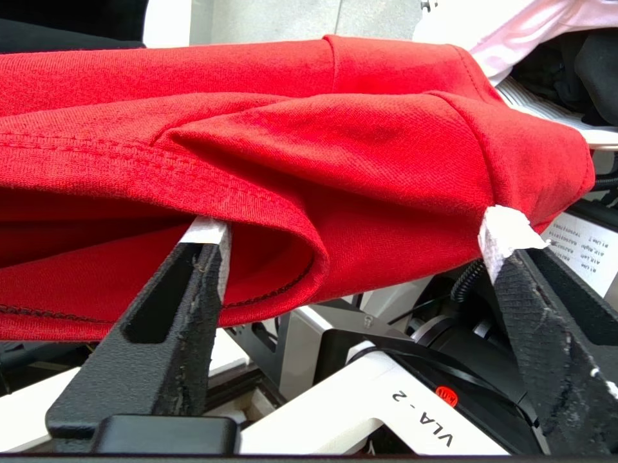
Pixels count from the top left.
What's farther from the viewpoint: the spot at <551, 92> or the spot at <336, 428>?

The spot at <551, 92>

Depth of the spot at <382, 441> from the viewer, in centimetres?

~34.6 centimetres

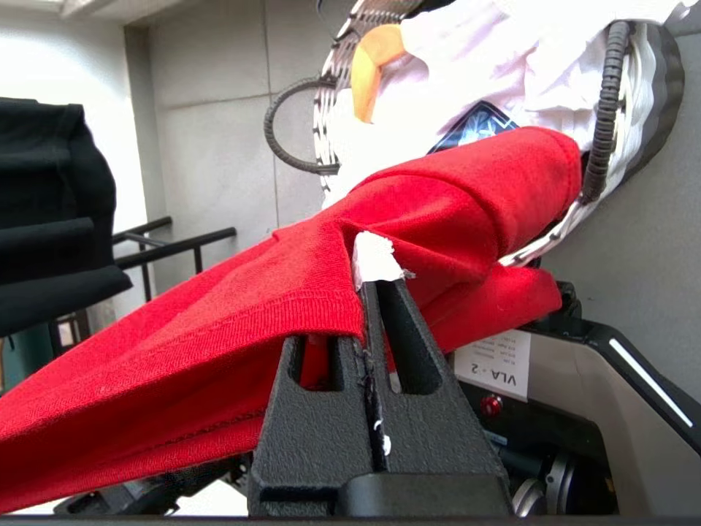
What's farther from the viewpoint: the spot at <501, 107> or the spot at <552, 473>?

The spot at <552, 473>

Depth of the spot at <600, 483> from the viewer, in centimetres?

~67.7 centimetres

